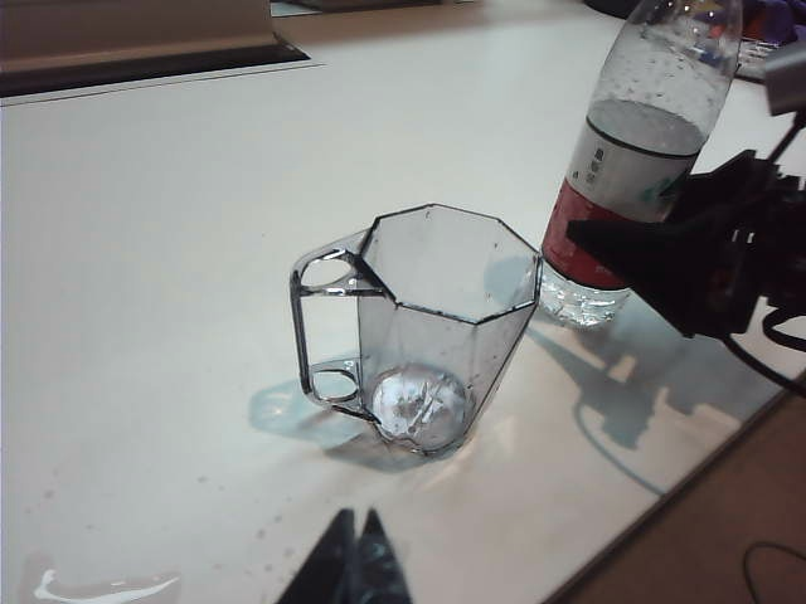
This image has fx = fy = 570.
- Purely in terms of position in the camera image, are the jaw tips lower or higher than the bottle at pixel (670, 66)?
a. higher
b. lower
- b
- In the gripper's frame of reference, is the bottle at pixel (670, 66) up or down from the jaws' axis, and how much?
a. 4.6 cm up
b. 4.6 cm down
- a
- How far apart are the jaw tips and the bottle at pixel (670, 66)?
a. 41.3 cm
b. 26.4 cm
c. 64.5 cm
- b
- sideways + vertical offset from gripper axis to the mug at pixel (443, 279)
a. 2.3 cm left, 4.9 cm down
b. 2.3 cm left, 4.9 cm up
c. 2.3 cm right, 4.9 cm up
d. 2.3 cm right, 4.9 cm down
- d
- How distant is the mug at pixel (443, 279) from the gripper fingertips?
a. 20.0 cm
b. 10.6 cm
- a
